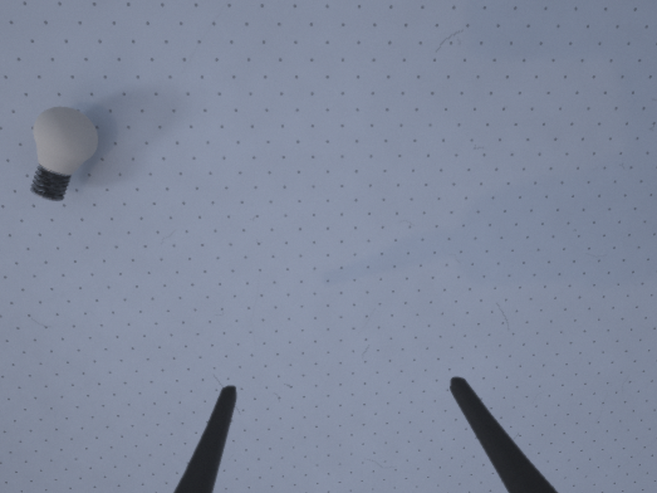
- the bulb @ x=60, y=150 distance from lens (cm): 15.2
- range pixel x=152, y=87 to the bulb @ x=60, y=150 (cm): 4.3
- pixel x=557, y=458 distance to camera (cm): 23.4
